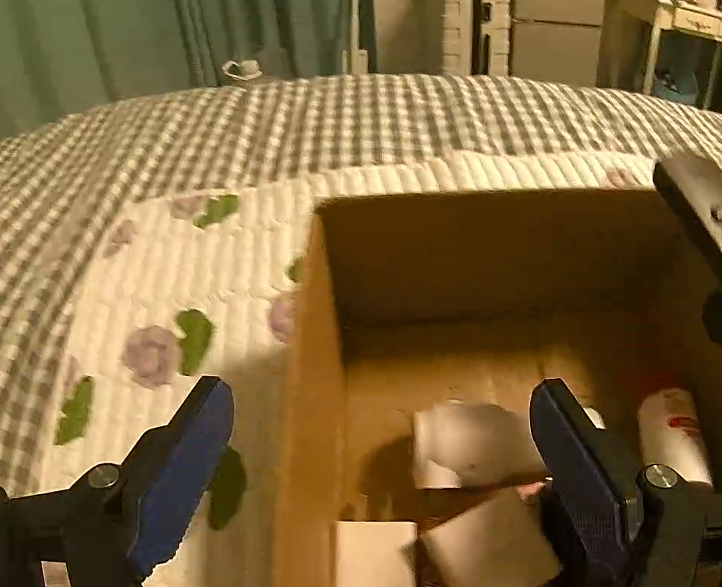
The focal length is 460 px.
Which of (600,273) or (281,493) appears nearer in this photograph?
(281,493)

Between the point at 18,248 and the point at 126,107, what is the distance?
0.278m

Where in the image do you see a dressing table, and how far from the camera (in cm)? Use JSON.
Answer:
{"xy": [696, 13], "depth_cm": 125.5}

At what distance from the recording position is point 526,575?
0.168 m

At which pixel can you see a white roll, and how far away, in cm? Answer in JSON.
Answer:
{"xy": [465, 446], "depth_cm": 20.3}

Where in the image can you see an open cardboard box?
(317,349)

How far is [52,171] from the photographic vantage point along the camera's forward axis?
405 mm

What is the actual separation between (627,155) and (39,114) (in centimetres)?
137.5

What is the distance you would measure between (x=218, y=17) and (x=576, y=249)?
2.194 m

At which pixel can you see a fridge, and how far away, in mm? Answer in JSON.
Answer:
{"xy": [555, 13], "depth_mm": 1440}

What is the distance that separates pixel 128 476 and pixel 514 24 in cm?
188.2

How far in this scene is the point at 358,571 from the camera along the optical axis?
0.624 ft

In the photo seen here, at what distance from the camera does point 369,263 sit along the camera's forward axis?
23.8cm

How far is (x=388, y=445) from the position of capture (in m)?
0.245

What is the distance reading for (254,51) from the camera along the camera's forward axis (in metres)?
1.954

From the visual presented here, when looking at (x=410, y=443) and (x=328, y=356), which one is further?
(x=410, y=443)

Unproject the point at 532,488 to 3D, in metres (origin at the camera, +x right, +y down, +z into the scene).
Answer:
(0.081, 0.095, 0.196)

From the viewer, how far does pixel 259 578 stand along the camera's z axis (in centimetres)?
19.4

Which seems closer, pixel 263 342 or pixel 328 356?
pixel 328 356

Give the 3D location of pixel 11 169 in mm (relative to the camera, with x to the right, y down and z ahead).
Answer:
(-427, -140, 421)

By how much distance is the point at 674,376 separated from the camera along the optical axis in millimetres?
235

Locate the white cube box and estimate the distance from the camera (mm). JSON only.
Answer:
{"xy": [491, 553], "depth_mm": 175}

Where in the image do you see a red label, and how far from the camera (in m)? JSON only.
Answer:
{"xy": [674, 434], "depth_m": 0.183}
